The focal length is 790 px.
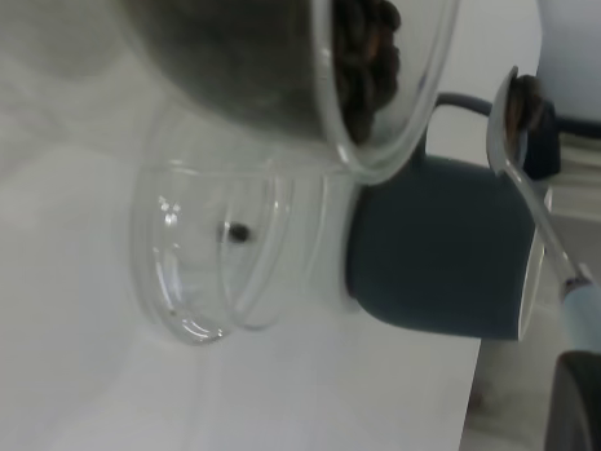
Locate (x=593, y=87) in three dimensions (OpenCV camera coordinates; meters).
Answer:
(0.404, -0.191, 1.081)

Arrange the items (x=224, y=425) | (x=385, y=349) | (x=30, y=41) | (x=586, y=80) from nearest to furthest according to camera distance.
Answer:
(x=30, y=41)
(x=224, y=425)
(x=385, y=349)
(x=586, y=80)

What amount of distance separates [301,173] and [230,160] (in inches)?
2.50

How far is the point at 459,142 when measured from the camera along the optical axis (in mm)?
593

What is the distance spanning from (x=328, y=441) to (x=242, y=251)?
184 mm

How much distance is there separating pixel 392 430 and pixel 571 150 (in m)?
0.85

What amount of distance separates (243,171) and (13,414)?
0.12 meters

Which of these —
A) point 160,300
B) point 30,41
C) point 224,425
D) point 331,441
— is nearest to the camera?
point 30,41

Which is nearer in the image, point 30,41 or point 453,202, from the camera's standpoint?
point 30,41

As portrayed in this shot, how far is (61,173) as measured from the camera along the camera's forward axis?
0.650 feet

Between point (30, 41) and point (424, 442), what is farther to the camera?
point (424, 442)

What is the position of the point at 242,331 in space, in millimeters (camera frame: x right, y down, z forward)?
(-22, 41, 308)

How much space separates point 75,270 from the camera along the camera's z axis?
8.25 inches

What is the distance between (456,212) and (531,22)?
547mm

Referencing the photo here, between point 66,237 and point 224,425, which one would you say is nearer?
point 66,237

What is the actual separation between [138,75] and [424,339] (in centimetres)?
44.4

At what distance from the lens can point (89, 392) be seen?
0.740 ft

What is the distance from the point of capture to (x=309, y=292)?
365mm

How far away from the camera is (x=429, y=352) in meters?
0.65

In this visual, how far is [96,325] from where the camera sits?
0.729ft

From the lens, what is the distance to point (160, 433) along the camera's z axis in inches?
10.46

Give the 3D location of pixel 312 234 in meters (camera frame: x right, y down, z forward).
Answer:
(0.005, 0.004, 0.354)

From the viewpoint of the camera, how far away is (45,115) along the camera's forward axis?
18.9 cm
